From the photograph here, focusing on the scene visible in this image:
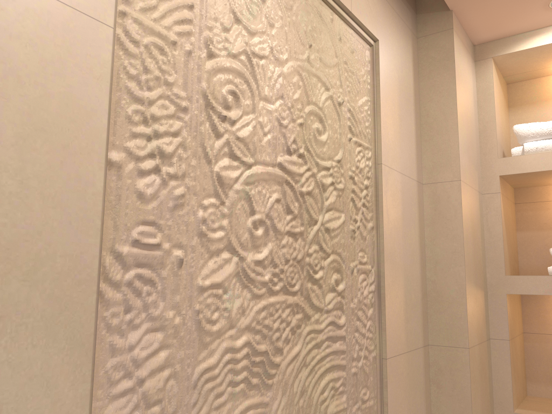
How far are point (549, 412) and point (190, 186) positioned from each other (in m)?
1.94

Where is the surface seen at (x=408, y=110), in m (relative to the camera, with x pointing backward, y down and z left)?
(-1.89, -0.38, -0.52)

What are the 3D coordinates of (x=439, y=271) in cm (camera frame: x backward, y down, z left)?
(-188, 26, -64)

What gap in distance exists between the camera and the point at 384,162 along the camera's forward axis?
1.64 m

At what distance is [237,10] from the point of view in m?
1.07

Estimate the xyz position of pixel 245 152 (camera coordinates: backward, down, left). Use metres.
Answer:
(-1.05, -0.12, 0.07)

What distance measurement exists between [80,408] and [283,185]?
2.21 ft

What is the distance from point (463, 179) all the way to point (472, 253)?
0.98 feet

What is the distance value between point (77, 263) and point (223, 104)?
48 cm

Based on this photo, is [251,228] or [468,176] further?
[468,176]

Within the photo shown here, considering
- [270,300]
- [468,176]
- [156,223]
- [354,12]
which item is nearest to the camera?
[156,223]

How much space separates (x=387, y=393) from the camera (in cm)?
151

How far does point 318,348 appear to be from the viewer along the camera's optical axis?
1251 millimetres

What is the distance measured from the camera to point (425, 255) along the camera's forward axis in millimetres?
1920

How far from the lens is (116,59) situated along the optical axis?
79 cm

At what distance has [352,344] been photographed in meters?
1.40

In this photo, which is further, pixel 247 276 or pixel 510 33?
pixel 510 33

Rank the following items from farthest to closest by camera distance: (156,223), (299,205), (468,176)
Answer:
(468,176) → (299,205) → (156,223)

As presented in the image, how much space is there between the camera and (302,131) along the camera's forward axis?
1.26 m

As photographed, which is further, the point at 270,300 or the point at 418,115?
the point at 418,115

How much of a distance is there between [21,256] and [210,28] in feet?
1.99

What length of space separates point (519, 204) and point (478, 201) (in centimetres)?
46

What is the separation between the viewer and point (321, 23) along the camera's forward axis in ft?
4.56
